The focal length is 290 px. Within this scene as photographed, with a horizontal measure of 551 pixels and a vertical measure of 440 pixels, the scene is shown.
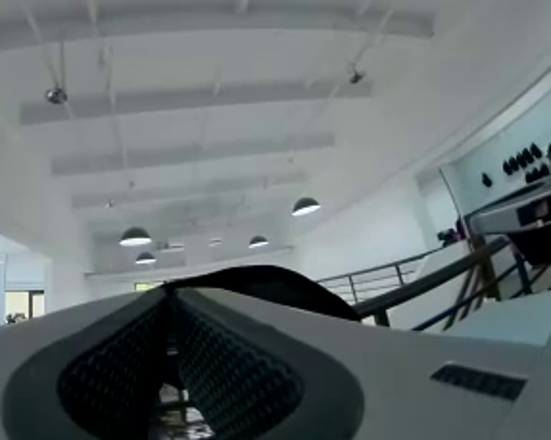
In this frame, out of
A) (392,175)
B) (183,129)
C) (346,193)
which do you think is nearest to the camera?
(183,129)

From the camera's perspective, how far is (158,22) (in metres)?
2.103

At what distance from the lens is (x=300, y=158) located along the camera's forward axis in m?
6.055

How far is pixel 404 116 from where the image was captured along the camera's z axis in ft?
16.180

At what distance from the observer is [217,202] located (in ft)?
21.943

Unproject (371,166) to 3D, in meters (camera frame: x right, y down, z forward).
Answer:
(1.835, -0.955, 5.687)

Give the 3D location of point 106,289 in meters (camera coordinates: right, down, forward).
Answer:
(-3.797, 1.812, 6.127)

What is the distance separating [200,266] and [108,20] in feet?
18.976

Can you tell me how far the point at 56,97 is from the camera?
1.728 meters

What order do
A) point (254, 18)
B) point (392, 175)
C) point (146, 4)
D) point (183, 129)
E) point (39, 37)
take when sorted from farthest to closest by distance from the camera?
point (392, 175) → point (183, 129) → point (254, 18) → point (146, 4) → point (39, 37)

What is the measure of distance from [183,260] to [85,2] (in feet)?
19.493

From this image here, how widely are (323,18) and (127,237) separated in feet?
13.408

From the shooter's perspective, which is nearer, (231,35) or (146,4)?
(146,4)

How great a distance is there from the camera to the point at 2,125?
2433 millimetres

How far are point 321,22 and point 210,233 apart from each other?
547.1 centimetres

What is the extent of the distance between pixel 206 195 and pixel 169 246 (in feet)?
5.836

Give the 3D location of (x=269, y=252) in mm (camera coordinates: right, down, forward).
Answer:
(-127, 791, 7376)

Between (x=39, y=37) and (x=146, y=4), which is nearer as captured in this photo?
(x=39, y=37)

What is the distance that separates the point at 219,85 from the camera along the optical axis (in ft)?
11.644

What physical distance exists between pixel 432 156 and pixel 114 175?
214.55 inches

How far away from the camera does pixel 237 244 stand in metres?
7.268

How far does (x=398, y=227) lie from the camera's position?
5497 mm

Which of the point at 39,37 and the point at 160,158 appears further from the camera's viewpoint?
the point at 160,158
